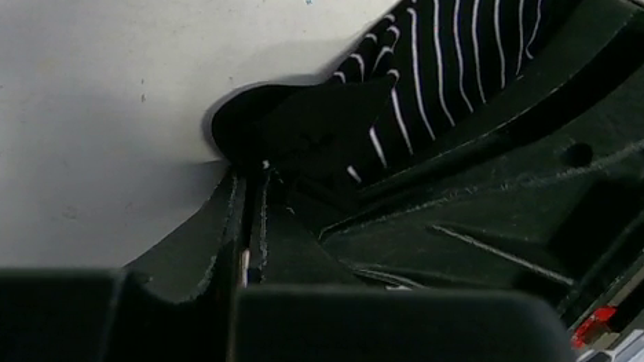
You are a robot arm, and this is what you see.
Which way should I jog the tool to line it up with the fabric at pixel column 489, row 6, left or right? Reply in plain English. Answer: Measured against the claw, the fabric at pixel column 489, row 6 lies right.
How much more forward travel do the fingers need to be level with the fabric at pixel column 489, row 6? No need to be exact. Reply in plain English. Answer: Looking down the gripper's axis, the fingertips are behind the fabric at pixel column 489, row 6 by 7 cm.
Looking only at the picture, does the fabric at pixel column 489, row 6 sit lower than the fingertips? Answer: No.
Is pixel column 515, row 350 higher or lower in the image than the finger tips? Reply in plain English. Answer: Pixel column 515, row 350 is lower in the image.
